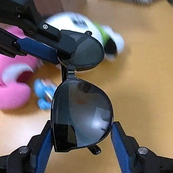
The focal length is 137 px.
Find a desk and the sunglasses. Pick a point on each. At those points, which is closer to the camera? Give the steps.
Desk: at (160, 88), depth ≈ 26.3 cm
Sunglasses: at (82, 111), depth ≈ 11.3 cm
Comparison: 11.3 < 26.3
Answer: sunglasses
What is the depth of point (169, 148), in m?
0.19
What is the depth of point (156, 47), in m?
0.34
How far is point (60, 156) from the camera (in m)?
0.22
